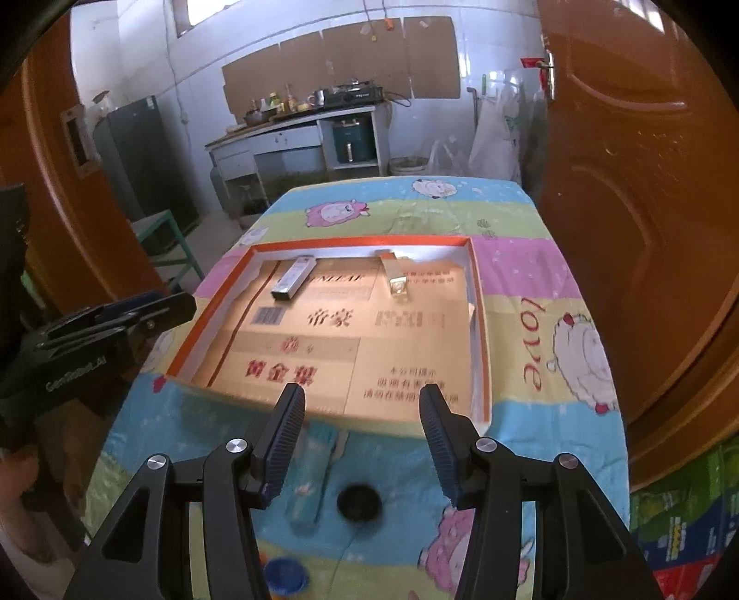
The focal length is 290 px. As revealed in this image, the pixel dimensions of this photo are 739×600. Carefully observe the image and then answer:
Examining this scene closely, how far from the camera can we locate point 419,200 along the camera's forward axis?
0.48 m

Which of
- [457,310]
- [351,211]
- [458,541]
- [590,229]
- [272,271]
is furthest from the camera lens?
[590,229]

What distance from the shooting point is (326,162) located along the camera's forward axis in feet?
5.16

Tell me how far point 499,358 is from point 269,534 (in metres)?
0.24

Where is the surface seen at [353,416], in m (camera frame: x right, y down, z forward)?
(-0.008, 0.069, 0.189)

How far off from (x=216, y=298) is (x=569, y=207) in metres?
0.91

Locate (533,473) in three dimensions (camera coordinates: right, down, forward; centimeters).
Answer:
(4.9, 4.6, 6.3)

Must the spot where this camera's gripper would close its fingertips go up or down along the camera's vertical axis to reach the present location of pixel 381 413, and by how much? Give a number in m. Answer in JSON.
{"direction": "down", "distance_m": 0.041}

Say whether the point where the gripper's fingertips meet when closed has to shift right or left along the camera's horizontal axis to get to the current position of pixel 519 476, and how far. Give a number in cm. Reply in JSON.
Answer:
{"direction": "right", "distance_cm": 4.0}

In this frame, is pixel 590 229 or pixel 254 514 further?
pixel 590 229

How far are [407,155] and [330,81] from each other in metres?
0.81

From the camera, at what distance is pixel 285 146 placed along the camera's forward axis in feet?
4.88

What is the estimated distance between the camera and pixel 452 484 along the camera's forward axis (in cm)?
6.9

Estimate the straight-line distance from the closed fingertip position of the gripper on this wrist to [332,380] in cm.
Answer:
12.3

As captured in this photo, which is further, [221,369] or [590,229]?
[590,229]

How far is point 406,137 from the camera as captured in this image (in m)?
1.69

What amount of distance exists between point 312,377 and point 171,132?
3090 mm

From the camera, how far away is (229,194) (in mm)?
1830

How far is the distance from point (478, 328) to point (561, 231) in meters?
0.77

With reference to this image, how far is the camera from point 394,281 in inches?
11.67

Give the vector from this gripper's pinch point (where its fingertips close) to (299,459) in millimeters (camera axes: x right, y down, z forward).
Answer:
(-52, 76, 71)

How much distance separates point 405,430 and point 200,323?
25.2cm

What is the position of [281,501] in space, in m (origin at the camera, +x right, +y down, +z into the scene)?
(-0.063, 0.141, 0.177)

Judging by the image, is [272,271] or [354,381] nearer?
[354,381]

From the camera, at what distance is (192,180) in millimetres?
2277

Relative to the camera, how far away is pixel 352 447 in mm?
203

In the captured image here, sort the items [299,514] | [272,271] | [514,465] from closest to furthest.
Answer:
[514,465] < [299,514] < [272,271]
